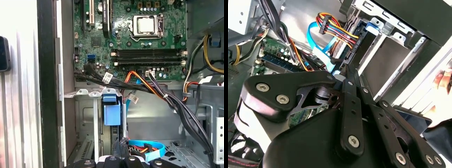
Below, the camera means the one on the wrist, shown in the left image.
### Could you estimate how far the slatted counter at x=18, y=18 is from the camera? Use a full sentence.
The z-distance from the camera to the slatted counter at x=18, y=18 is 349 mm.

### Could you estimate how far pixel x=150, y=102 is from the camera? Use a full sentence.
The z-distance from the camera to pixel x=150, y=102 is 353 mm.

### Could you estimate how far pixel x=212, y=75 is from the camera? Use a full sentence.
The z-distance from the camera to pixel x=212, y=75 is 258 mm.

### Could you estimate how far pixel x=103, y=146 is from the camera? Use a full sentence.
The z-distance from the camera to pixel x=103, y=146 is 200 mm.

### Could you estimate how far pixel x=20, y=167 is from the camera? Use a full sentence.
The z-distance from the camera to pixel x=20, y=167 is 356 mm.

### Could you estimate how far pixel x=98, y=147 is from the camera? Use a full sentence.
The z-distance from the camera to pixel x=98, y=147 is 199 mm.

